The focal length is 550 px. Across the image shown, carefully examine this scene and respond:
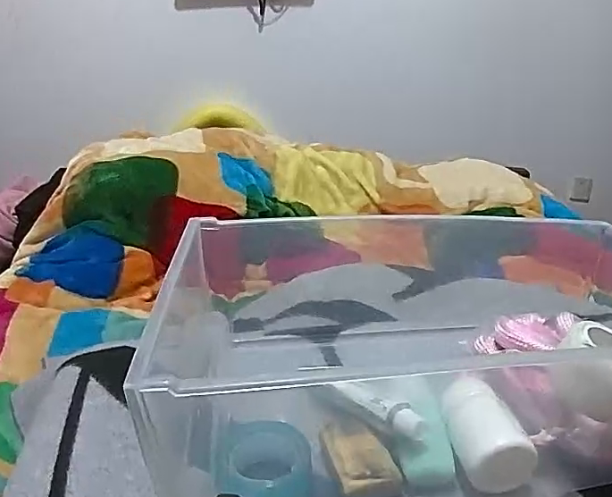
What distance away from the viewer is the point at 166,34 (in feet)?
5.146

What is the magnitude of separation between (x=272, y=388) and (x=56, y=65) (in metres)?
1.723

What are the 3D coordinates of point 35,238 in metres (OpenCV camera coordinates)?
(-0.379, -0.031, 0.701)

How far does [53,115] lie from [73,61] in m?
0.180

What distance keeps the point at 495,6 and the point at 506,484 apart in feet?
5.810

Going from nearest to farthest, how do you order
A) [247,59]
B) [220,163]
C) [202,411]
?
[202,411]
[220,163]
[247,59]

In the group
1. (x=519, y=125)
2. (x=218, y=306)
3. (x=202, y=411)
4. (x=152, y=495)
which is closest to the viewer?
(x=202, y=411)

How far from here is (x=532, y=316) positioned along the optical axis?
0.931 feet

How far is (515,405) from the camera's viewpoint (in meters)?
0.169

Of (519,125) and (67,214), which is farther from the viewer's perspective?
(519,125)

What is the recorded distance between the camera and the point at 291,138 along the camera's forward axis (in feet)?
5.731

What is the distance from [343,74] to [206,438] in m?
1.642

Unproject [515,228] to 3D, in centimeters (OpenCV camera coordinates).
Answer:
(12.3, -1.4, 31.0)

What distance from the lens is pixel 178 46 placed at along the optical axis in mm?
1589

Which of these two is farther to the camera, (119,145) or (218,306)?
(119,145)

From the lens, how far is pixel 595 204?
1955mm

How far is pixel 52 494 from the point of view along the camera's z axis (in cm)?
20.5

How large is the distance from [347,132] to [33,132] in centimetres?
103.0

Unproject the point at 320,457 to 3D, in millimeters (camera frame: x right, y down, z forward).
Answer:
(3, 67, 170)

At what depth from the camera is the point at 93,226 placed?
0.678 meters

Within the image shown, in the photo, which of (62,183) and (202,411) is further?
(62,183)

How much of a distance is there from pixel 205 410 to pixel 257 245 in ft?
0.504

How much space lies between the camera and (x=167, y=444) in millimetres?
160
